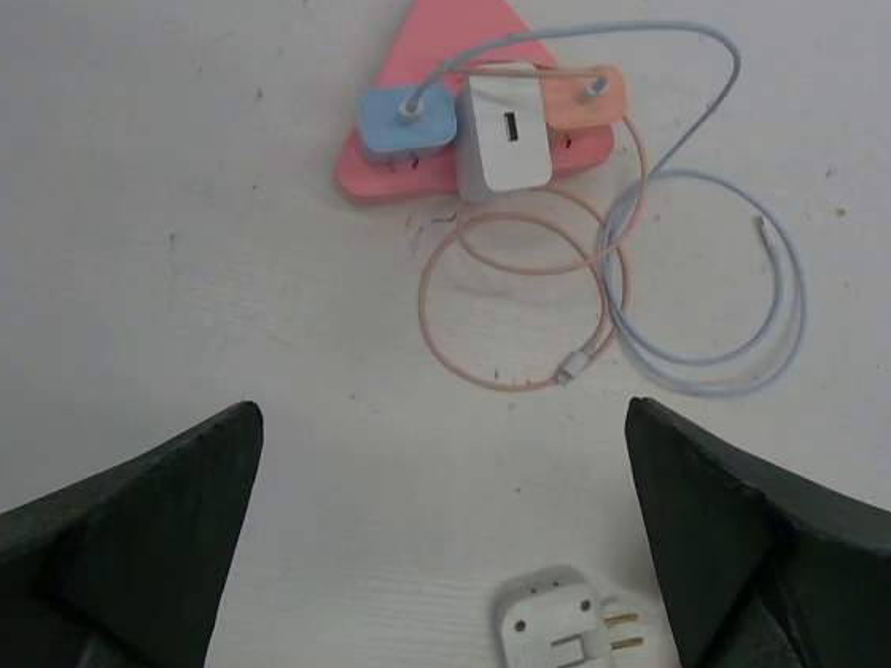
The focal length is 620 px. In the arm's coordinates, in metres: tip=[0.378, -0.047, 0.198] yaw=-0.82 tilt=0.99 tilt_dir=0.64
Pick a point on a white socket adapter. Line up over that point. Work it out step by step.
White socket adapter: pixel (503, 148)
Where the gripper would land: (398, 400)
Error right in the picture: about 0.036 m
Error up in the picture: about 0.107 m
Picture right, in the arm's axes = (cos(yaw), sin(yaw)) = (cos(-0.82), sin(-0.82)) = (0.682, -0.731)
Picture up, in the arm's axes = (-sin(yaw), cos(yaw)) = (0.731, 0.682)
Move = error right * picture right + error up * picture up = 0.036 * (0.682, -0.731) + 0.107 * (0.731, 0.682) = (0.103, 0.047) m
Target = tip + move = (0.378, -0.047) + (0.103, 0.047) = (0.481, 0.000) m
Distance to move = sqrt(0.103^2 + 0.047^2) = 0.113 m
Lined up already (within 0.02 m)? 0.113 >= 0.02, so no
